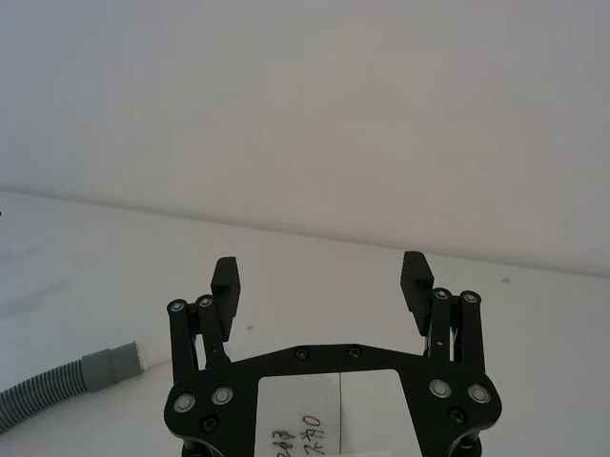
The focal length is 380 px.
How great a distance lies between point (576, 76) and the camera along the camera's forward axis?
0.323m

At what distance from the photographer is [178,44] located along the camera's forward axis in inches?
15.20

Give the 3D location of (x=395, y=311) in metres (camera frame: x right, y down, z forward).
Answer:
(0.082, 0.078, 0.348)

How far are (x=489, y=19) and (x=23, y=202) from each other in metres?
0.564

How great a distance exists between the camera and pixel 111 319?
1.062 feet

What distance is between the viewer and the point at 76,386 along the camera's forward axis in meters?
0.253

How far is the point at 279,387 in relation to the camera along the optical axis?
102 millimetres

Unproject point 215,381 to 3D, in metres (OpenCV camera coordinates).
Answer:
(-0.026, 0.044, 0.107)

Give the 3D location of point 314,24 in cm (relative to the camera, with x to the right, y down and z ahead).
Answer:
(0.7, -19.0, 34.5)

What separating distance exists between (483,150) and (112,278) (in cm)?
38.8

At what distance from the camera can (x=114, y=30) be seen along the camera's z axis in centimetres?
39.4

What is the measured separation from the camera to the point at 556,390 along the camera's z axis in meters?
0.289

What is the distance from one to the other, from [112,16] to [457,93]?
0.358 metres

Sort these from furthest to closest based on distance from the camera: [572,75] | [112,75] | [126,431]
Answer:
[112,75] > [572,75] > [126,431]

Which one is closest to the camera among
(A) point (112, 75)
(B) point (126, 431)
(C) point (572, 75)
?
(B) point (126, 431)

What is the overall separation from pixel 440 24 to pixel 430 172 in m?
0.139

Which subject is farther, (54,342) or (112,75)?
(112,75)

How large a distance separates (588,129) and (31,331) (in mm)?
519

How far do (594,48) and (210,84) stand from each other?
356mm

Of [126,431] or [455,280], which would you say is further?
[455,280]

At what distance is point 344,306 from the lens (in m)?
0.351

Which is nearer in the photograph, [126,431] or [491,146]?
[126,431]

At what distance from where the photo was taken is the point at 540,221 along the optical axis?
0.394 m
